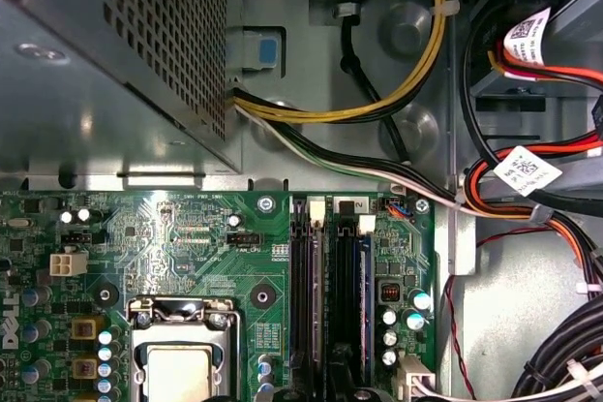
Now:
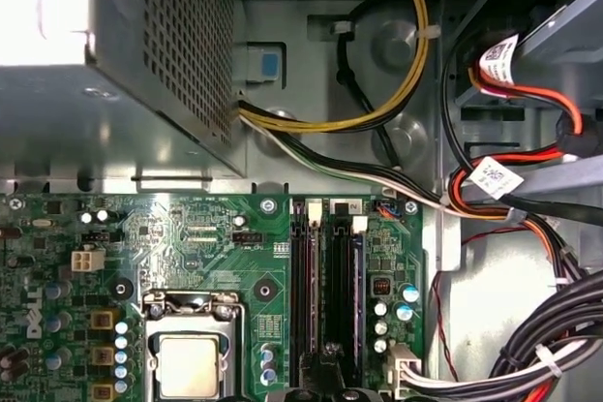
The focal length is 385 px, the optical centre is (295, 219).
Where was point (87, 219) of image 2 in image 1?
[67, 218]
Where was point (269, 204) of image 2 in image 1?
[267, 203]
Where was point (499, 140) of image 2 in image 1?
[518, 133]
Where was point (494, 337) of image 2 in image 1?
[511, 346]
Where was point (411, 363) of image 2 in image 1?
[424, 378]
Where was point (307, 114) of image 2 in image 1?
[308, 104]
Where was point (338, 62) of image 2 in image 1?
[342, 48]
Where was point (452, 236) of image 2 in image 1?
[466, 238]
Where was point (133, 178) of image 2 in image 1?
[119, 174]
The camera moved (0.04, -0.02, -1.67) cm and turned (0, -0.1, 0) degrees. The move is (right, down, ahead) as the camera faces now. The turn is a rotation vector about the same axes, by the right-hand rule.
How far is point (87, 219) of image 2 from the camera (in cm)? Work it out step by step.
In image 1: (67, 218)
Lens distortion: small
Corrected for the turn = (67, 218) rotated by (0, 0.1, 0) degrees = (68, 218)
Disparity in x = 68 - 87 = -19 px
Pixels from centre = 68 - 295 = -227 px
Depth = (focal length * move right - pixels from centre * move ahead) / disparity = (385 * 0.04 - (-227) * (-1.67)) / (-19) = (15.4 - 379.09) / (-19) = -363.69 / (-19) = 19.1 cm
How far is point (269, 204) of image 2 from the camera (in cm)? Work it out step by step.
In image 1: (267, 203)
Lens distortion: small
Corrected for the turn = (267, 203) rotated by (0, 0.1, 0) degrees = (268, 203)
Disparity in x = 268 - 269 = -1 px, too small to triangulate
Depth ~ 19.8 cm
